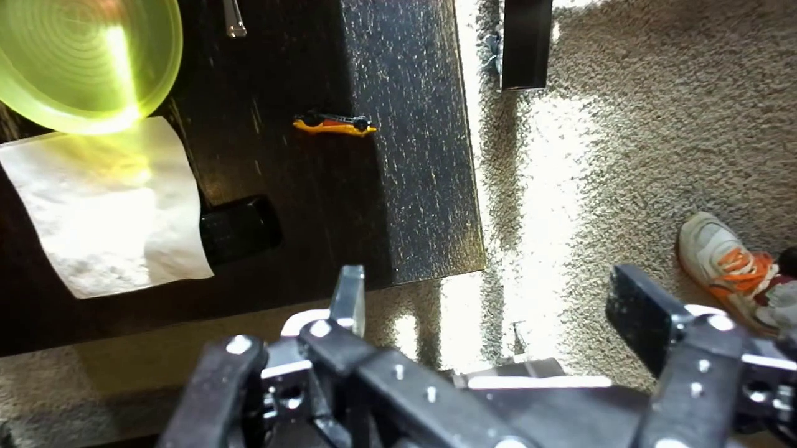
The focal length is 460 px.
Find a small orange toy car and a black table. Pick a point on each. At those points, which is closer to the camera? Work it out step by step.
Small orange toy car: pixel (334, 127), depth ≈ 40.7 cm
Black table: pixel (429, 205), depth ≈ 46.3 cm
Compare the depths: 40.7 < 46.3
Closer: small orange toy car
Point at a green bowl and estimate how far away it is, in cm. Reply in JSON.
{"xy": [88, 62], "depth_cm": 40.0}
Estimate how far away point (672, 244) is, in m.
0.931
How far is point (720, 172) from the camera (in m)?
0.887
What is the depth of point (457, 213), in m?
0.468
